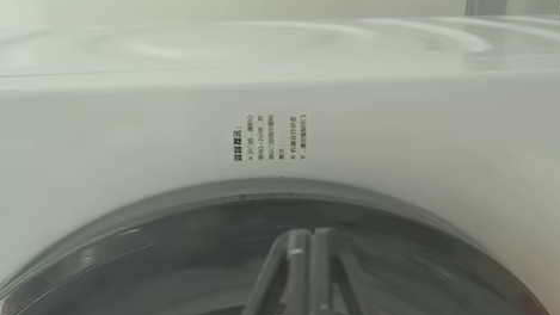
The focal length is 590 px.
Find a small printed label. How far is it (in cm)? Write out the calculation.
Position in the image: (268, 137)
Edges: (231, 137), (307, 137)
Span in the image = 307 − 231 = 76 px
Physical span ≈ 4.9 cm
Depth = focal length × physical span ÷ span in the image = 590 × 4.9 ÷ 76 = 38.0 cm
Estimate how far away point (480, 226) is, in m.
0.420
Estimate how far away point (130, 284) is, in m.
0.380
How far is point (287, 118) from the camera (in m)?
0.376
